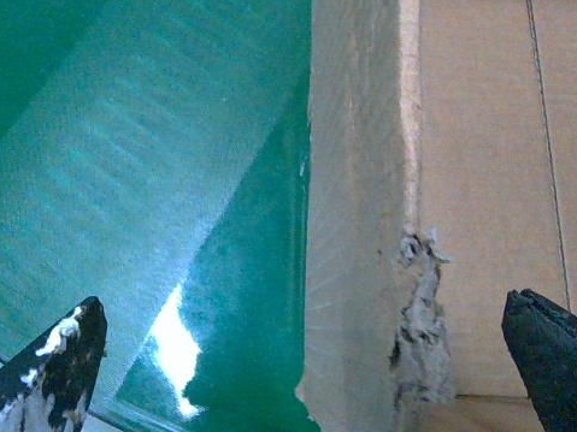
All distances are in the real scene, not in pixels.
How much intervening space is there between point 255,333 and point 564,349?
21.8 cm

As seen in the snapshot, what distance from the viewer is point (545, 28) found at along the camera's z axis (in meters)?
0.34

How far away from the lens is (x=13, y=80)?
32.0 centimetres

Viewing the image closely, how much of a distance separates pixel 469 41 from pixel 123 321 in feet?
0.96

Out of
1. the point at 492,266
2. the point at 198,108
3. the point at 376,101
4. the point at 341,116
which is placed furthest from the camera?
the point at 198,108

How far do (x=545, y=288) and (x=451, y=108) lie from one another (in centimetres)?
12.4

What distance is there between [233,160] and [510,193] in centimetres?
17.5

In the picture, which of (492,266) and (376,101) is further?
(492,266)

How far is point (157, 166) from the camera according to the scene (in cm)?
31.2

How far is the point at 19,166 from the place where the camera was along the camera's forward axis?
12.03 inches

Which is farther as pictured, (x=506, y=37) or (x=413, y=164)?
(x=506, y=37)

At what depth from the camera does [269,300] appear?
29.6cm

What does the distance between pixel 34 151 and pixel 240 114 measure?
137mm

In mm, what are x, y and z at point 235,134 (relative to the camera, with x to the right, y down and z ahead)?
(-36, -55, 321)

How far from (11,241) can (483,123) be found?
12.16 inches

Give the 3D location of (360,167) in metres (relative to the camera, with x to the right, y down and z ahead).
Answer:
(0.020, -0.013, 0.133)

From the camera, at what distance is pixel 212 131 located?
0.32 metres

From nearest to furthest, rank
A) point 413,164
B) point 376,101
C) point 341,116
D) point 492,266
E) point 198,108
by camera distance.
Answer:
point 413,164, point 376,101, point 341,116, point 492,266, point 198,108

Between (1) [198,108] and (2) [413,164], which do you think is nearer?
(2) [413,164]

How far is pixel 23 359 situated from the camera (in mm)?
77

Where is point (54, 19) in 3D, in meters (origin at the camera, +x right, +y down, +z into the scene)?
(-0.167, -0.141, 0.334)

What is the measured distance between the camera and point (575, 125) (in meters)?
0.32

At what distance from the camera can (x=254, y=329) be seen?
0.955 feet
